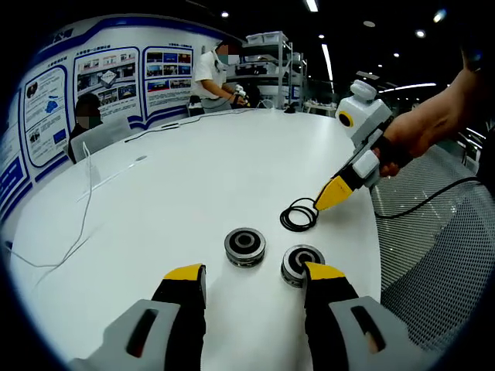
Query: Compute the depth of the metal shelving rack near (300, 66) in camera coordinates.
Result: around 274.1 cm
